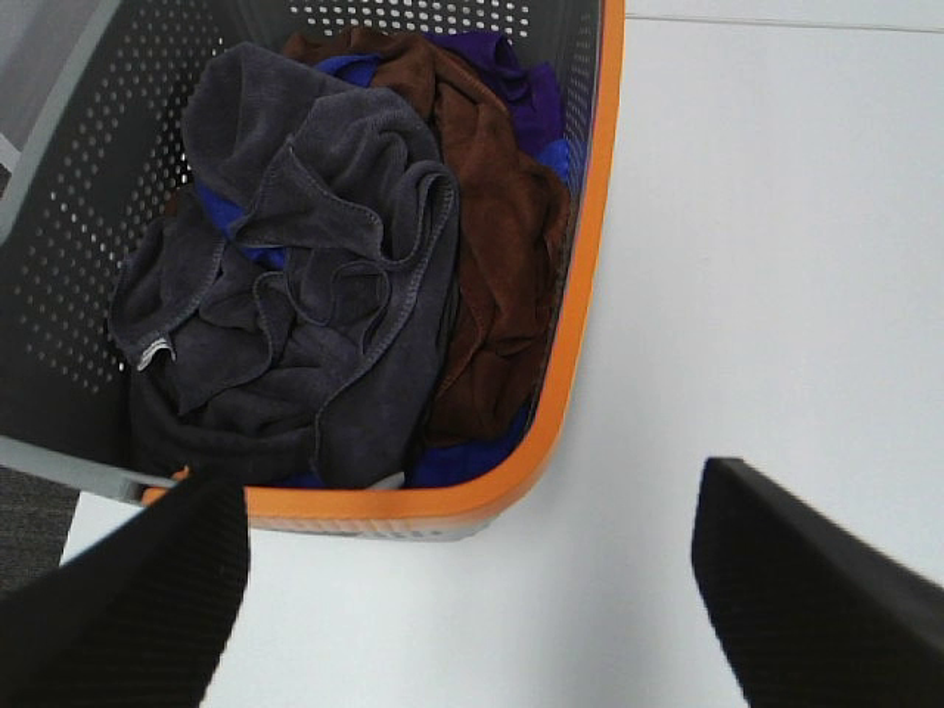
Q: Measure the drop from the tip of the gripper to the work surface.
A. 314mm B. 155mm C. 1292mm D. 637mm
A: A
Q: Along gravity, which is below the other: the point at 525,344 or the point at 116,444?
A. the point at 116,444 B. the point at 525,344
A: A
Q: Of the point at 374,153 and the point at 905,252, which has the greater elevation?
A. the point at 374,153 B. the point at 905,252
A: A
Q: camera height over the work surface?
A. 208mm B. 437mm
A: B
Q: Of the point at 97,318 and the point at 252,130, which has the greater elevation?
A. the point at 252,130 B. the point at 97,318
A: A
